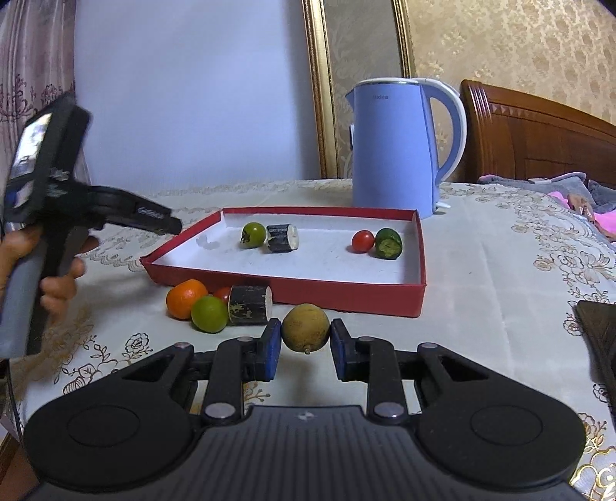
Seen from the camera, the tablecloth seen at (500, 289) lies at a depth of 24.7 cm.
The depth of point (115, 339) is 23.0 cm.
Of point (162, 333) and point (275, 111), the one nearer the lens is point (162, 333).
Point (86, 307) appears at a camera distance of 28.5 cm.
